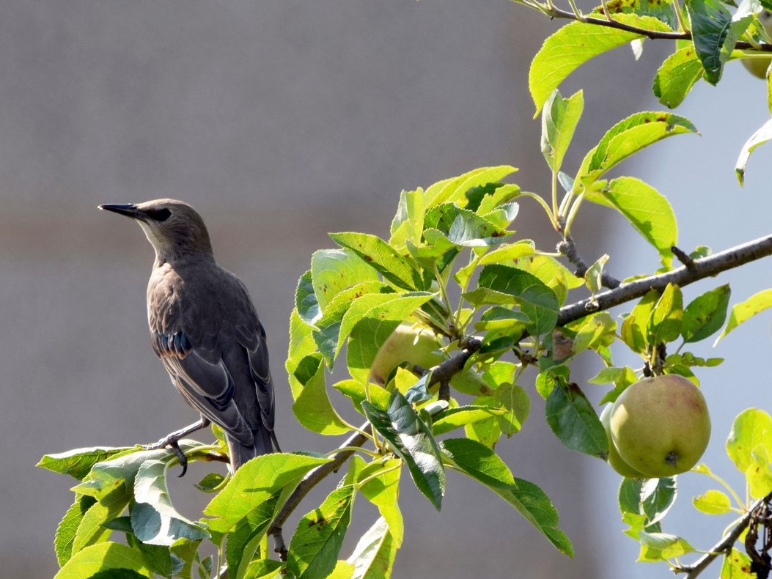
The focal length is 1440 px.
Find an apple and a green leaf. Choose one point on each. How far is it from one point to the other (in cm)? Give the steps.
Apple: at (661, 426), depth ≈ 83.7 cm
Green leaf: at (577, 51), depth ≈ 88.6 cm
Gap in the image plane ≈ 23.3 cm
Depth gap = 88.6 - 83.7 = 4.9 cm
Straight-line distance = sqrt(gap in the image plane^2 + depth gap^2) = sqrt(23.3^2 + 4.9^2) = 23.8 cm
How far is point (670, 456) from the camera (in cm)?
85.4
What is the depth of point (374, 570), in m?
0.905
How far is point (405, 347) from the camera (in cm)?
89.4
